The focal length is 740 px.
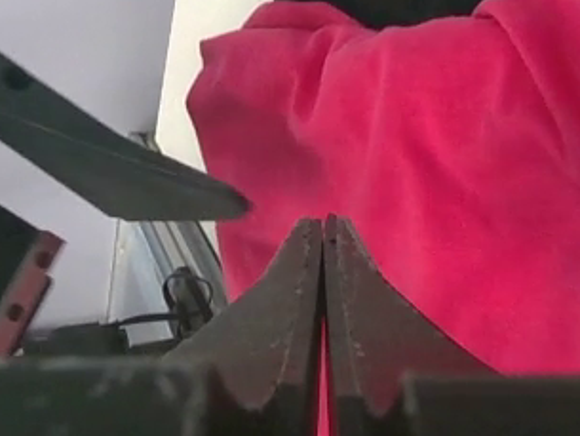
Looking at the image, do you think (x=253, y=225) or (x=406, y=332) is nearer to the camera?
(x=406, y=332)

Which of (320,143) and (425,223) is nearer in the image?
(425,223)

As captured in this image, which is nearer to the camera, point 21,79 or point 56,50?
point 21,79

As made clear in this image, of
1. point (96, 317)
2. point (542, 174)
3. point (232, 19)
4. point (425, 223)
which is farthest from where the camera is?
point (96, 317)

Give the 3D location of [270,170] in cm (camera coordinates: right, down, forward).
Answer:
(-0.6, -1.6, 24.2)

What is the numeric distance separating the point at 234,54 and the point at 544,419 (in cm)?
22.9

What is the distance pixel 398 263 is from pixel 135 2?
0.62 metres

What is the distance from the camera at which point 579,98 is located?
0.480ft

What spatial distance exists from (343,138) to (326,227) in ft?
0.26

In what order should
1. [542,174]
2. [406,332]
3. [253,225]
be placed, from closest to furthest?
[406,332] → [542,174] → [253,225]

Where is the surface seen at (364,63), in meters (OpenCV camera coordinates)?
(0.021, -0.043, 0.201)

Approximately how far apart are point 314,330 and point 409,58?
0.11 meters

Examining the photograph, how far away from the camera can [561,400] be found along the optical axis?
3.3 cm

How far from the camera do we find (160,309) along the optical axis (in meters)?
0.71

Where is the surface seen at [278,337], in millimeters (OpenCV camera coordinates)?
(-1, 14, 88)

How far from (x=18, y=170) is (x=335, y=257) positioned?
75.3 cm

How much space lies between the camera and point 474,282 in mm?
183

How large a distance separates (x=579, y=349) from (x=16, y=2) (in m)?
0.67

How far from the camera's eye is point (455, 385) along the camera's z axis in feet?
0.11

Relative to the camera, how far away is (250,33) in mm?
252

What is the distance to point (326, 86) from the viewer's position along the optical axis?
8.51 inches

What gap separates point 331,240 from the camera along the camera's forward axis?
0.421ft

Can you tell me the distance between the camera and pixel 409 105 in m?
0.19
